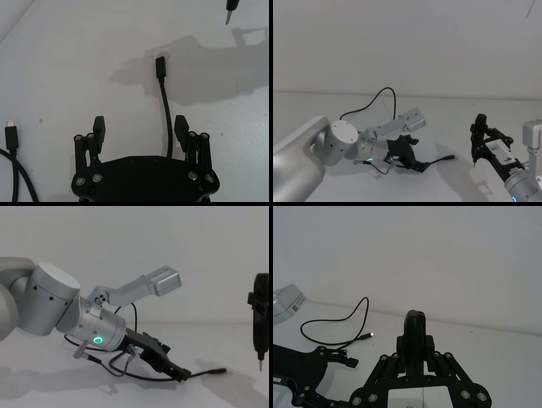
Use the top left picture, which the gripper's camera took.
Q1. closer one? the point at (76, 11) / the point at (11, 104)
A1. The point at (11, 104)

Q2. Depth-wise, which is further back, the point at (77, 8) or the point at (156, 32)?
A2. The point at (77, 8)

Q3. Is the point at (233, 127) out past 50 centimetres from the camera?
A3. Nope

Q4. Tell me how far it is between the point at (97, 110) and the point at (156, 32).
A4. Roughly 16.5 centimetres

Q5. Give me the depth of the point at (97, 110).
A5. Roughly 24.1 centimetres

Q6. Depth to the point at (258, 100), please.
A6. Roughly 21.3 centimetres

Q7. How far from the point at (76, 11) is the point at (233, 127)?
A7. Roughly 34.5 centimetres

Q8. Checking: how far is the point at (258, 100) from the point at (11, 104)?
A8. Roughly 36.5 centimetres

